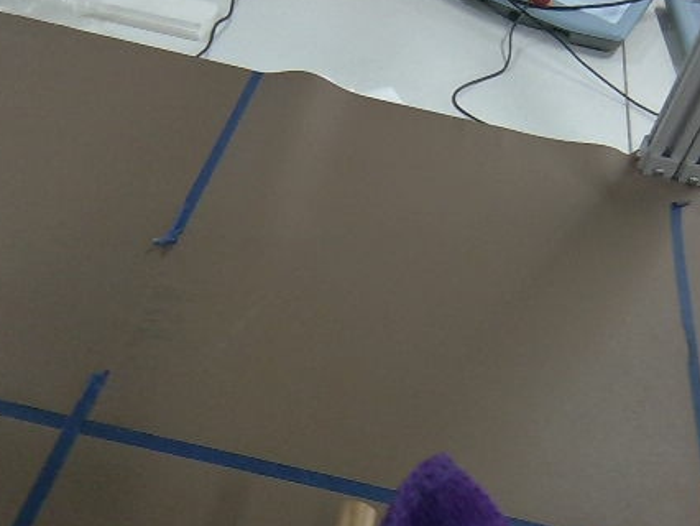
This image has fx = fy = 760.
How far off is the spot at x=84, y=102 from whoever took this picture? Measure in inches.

That's 26.8 inches.

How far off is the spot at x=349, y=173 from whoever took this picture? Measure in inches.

That's 25.8 inches.

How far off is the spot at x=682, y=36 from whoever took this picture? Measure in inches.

That's 42.3 inches.

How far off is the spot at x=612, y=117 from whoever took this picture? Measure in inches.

That's 37.5 inches.

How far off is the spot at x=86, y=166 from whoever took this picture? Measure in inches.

That's 24.6 inches.

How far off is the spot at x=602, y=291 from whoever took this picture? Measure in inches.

That's 23.2 inches.

